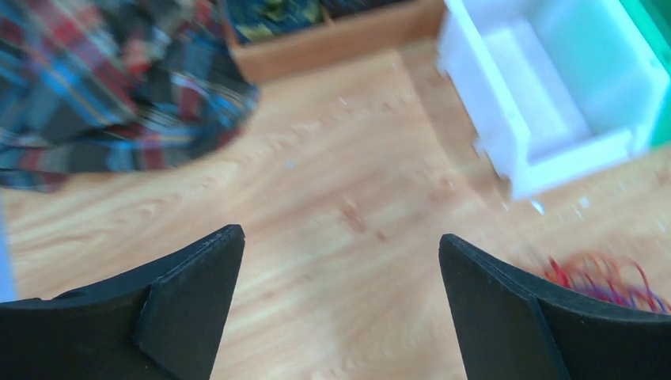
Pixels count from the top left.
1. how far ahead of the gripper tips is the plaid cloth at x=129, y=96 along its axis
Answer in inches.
Estimated 7.5 inches.
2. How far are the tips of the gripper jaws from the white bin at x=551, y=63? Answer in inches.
My estimate: 12.5 inches.
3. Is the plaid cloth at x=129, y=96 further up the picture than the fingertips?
Yes.
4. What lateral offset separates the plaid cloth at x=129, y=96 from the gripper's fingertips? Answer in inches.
8.0 inches to the left.
